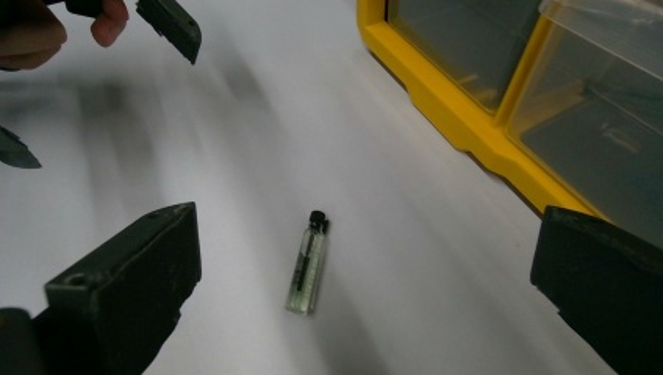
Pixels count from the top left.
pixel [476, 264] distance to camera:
16.6 cm
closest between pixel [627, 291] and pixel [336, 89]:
Pixel [627, 291]
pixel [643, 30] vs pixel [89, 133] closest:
Pixel [643, 30]
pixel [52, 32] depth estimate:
20.5 cm
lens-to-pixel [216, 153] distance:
22.1 cm
